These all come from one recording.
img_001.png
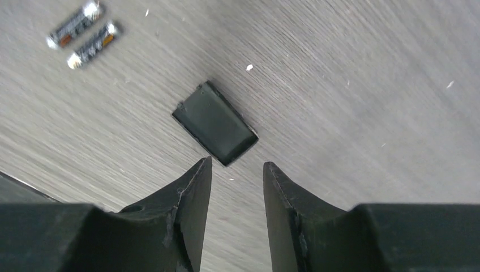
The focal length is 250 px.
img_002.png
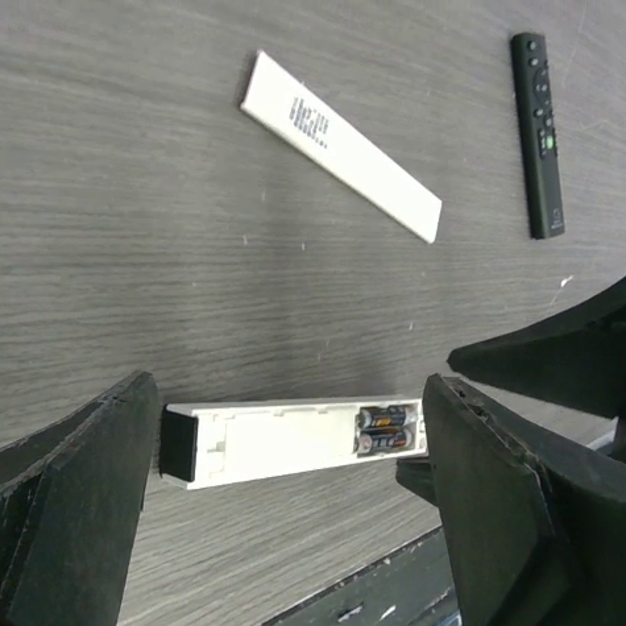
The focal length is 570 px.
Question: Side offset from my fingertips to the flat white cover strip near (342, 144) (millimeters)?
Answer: 19 to the right

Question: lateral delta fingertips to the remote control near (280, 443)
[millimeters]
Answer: 9 to the left

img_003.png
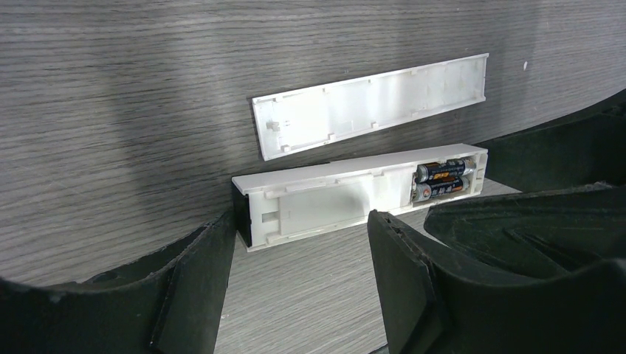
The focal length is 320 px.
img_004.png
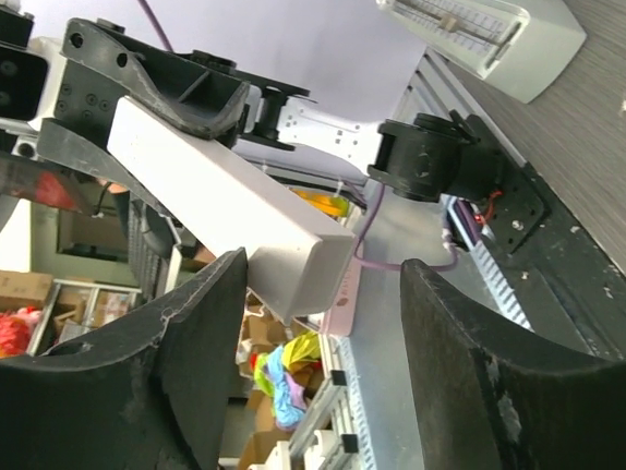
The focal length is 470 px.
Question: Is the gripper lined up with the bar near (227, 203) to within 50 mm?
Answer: yes

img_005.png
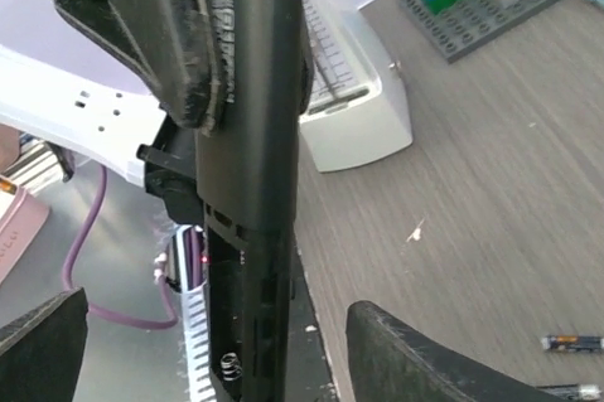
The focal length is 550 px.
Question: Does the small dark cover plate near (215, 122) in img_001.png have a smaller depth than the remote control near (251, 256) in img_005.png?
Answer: no

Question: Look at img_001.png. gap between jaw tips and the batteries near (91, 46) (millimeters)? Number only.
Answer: 131

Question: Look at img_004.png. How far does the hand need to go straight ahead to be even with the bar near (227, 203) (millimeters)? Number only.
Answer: 22

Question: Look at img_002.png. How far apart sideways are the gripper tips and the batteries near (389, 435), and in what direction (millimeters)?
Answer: 43 to the right

